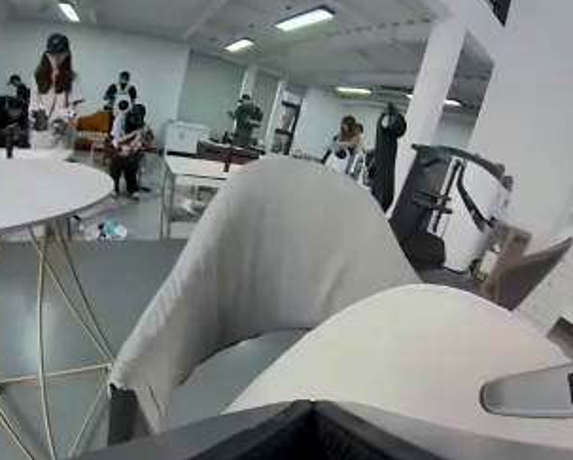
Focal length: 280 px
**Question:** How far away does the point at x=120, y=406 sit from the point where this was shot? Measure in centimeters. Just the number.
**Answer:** 16.4

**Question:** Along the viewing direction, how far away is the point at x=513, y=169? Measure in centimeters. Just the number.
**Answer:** 232.7

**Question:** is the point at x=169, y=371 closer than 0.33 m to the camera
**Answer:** Yep.

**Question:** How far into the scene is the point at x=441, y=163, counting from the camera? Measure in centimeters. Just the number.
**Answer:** 183.1

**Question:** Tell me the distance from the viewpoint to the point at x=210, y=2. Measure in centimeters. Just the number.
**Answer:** 341.2

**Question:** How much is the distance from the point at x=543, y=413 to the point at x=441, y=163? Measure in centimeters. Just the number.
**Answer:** 204.2

